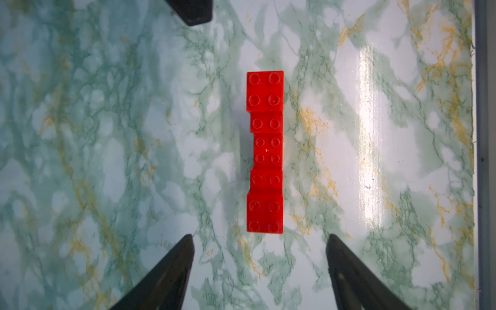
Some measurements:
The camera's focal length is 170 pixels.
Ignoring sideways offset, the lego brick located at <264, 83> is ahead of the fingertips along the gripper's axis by 8.6 cm.
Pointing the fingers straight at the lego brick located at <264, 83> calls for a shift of 0.7 cm to the right and 6.7 cm up.
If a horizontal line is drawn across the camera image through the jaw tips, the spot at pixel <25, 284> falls below it.
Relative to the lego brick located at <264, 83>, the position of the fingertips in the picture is lower.
